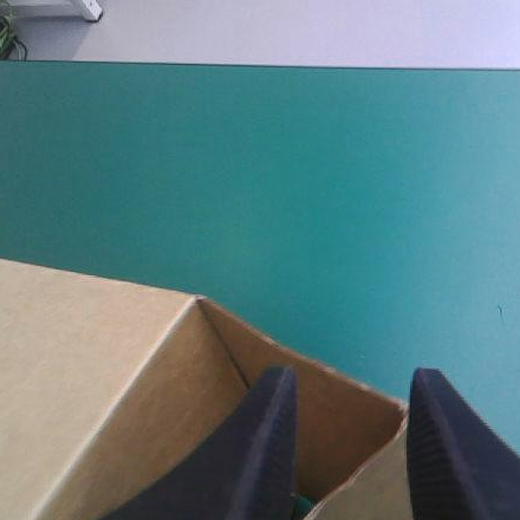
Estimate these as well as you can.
Input: How far does the hand have to reach forward to get level with the box at <101, 378>? A rough figure will do. Reply in plain English.
Output: Approximately 8 centimetres.
Input: How should I move, left or right, to get my gripper in line with the box at <101, 378>? Reply in plain English.
Output: Pretty sure it's left.
